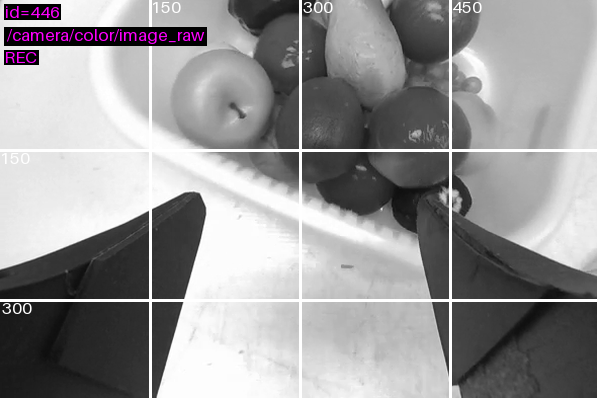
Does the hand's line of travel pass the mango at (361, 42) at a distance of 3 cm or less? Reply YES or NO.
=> NO
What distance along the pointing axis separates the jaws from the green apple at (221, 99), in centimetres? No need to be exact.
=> 14 cm
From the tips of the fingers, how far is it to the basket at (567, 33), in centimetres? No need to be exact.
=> 28 cm
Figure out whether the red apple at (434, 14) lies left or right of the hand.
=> right
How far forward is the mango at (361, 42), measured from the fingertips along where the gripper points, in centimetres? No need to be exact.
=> 19 cm
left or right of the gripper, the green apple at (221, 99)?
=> left
